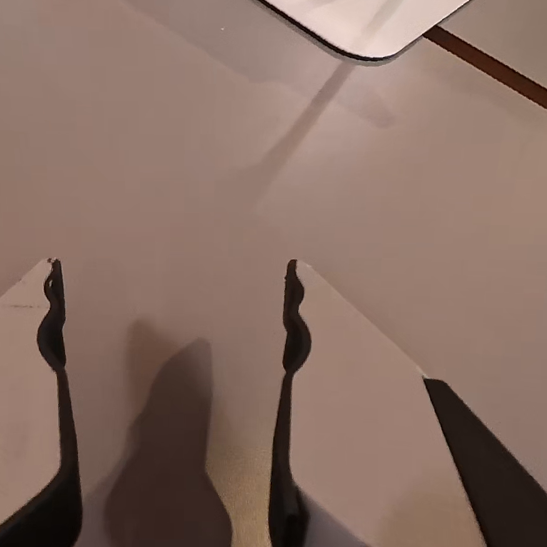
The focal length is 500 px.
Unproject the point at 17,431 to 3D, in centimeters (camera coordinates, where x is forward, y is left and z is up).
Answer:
(7.1, 4.0, -2.5)

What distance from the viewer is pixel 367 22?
0.339 metres

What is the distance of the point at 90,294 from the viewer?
0.183 metres

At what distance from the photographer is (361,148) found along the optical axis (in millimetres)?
276

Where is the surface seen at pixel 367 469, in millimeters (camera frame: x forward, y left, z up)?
(76, -13, -29)

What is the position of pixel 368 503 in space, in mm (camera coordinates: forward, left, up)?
(71, -12, -32)

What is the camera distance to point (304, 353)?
0.336ft

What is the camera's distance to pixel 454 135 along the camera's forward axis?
304 mm

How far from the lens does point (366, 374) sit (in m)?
0.096

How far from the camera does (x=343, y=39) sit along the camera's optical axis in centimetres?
32.1

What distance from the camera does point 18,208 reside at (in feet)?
0.635

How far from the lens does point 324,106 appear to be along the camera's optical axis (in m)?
0.288
